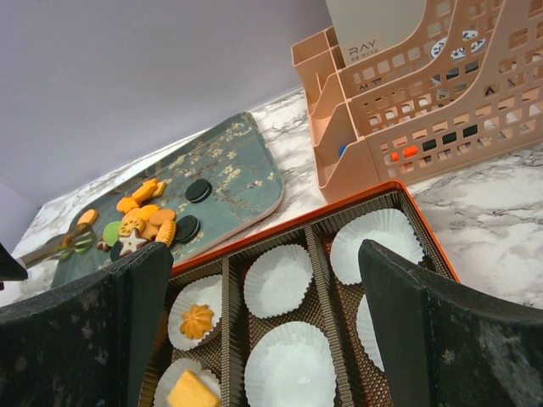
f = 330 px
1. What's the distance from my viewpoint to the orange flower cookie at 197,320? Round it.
I'd estimate 0.39 m.
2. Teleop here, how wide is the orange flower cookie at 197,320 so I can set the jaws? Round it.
0.03 m wide.
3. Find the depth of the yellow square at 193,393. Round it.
I'd say 0.33 m.
